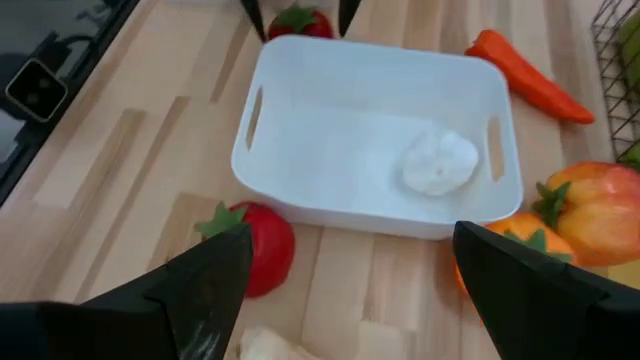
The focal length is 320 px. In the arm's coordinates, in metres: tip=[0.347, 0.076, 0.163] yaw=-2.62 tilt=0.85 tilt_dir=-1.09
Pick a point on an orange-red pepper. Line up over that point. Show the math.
Orange-red pepper: pixel (538, 90)
Going straight down, the gripper lands at: (328, 303)
Offset right in the image ≈ 0.216 m
Offset up in the image ≈ 0.203 m
Image right, in the arm's axes = (cos(yaw), sin(yaw)) = (cos(-2.62), sin(-2.62)) = (-0.867, -0.498)
Image up, in the arm's axes = (-sin(yaw), cos(yaw)) = (0.498, -0.867)
Move = offset right · image right + offset up · image up = 0.216 · (-0.867, -0.498) + 0.203 · (0.498, -0.867) = (-0.086, -0.284) m
Target = tip + move = (0.347, 0.076) + (-0.086, -0.284) = (0.261, -0.208) m
Length of the move = √((-0.086)² + (-0.284)²) = 0.297 m
Lined up to begin with (within 0.02 m)? 0.297 ≥ 0.02, so no
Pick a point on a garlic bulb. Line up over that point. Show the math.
Garlic bulb: pixel (441, 156)
Going straight down, the gripper lands at: (328, 303)
Offset right in the image ≈ 0.087 m
Offset up in the image ≈ 0.103 m
Image right, in the arm's axes = (cos(yaw), sin(yaw)) = (cos(-2.62), sin(-2.62)) = (-0.867, -0.498)
Image up, in the arm's axes = (-sin(yaw), cos(yaw)) = (0.498, -0.867)
Move = offset right · image right + offset up · image up = 0.087 · (-0.867, -0.498) + 0.103 · (0.498, -0.867) = (-0.024, -0.133) m
Target = tip + move = (0.347, 0.076) + (-0.024, -0.133) = (0.323, -0.057) m
Length of the move = √((-0.024)² + (-0.133)²) = 0.135 m
Lined up to begin with (within 0.02 m)? 0.135 ≥ 0.02, so no
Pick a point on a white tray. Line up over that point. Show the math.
White tray: pixel (345, 96)
Going straight down, the gripper lands at: (328, 303)
Offset right in the image ≈ 0.016 m
Offset up in the image ≈ 0.186 m
Image right, in the arm's axes = (cos(yaw), sin(yaw)) = (cos(-2.62), sin(-2.62)) = (-0.867, -0.498)
Image up, in the arm's axes = (-sin(yaw), cos(yaw)) = (0.498, -0.867)
Move = offset right · image right + offset up · image up = 0.016 · (-0.867, -0.498) + 0.186 · (0.498, -0.867) = (0.079, -0.169) m
Target = tip + move = (0.347, 0.076) + (0.079, -0.169) = (0.426, -0.093) m
Length of the move = √(0.079² + (-0.169)²) = 0.187 m
Lined up to begin with (within 0.02 m)? 0.187 ≥ 0.02, so no
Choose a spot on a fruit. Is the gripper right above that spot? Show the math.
Fruit: pixel (301, 20)
Going straight down, the gripper lands at: (328, 303)
Offset right in the image ≈ -0.027 m
Offset up in the image ≈ 0.231 m
Image right, in the arm's axes = (cos(yaw), sin(yaw)) = (cos(-2.62), sin(-2.62)) = (-0.867, -0.498)
Image up, in the arm's axes = (-sin(yaw), cos(yaw)) = (0.498, -0.867)
Move = offset right · image right + offset up · image up = -0.027 · (-0.867, -0.498) + 0.231 · (0.498, -0.867) = (0.138, -0.187) m
Target = tip + move = (0.347, 0.076) + (0.138, -0.187) = (0.485, -0.111) m
Length of the move = √(0.138² + (-0.187)²) = 0.232 m
Lined up (within 0.02 m)? 0.232 ≥ 0.02, so no
